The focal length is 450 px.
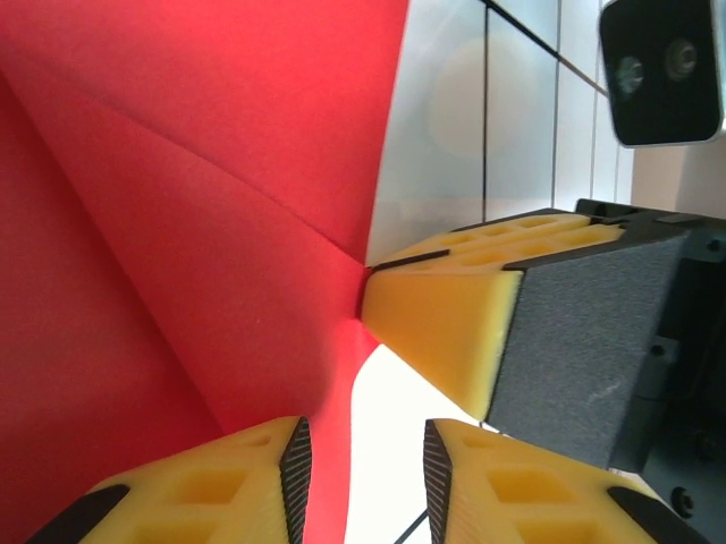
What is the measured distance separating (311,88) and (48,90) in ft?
0.191

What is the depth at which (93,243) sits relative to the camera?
0.246 ft

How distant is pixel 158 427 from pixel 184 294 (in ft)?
0.086

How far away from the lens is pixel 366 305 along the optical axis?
0.118 meters

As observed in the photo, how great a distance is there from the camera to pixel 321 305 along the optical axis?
4.51 inches

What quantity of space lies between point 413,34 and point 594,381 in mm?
115

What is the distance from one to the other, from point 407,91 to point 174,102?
0.266ft

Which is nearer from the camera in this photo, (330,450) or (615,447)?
(615,447)

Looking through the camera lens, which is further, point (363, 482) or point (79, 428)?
point (363, 482)

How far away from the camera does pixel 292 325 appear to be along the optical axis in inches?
4.28

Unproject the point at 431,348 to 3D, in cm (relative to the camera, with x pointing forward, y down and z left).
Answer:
(10.4, 1.7, -1.6)

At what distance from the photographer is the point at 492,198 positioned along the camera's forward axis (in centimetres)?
20.1

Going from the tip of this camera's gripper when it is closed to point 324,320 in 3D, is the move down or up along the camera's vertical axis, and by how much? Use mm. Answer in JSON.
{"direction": "up", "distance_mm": 22}

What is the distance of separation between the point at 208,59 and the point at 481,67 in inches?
5.12

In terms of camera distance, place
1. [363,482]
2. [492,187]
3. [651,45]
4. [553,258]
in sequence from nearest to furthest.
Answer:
1. [553,258]
2. [651,45]
3. [363,482]
4. [492,187]

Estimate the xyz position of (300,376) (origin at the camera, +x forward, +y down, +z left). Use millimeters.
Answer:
(113, 26, 15)

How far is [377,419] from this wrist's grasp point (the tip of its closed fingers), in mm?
52

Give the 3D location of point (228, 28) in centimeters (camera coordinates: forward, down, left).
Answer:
(9.1, -5.0, 2.7)

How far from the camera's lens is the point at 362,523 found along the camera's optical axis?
143 mm

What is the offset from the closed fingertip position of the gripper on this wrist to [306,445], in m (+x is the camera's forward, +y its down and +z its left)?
(0.001, 0.002, 0.013)

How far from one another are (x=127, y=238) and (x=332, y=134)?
6.0 cm

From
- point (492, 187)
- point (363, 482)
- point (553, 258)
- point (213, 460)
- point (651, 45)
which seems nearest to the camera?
point (213, 460)

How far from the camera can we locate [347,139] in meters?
0.122

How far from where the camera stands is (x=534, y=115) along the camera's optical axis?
0.769 feet

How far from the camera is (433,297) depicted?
103 millimetres

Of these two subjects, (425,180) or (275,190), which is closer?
(275,190)

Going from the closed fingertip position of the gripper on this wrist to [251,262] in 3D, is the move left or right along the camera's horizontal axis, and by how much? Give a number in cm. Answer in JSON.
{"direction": "left", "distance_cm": 2.5}
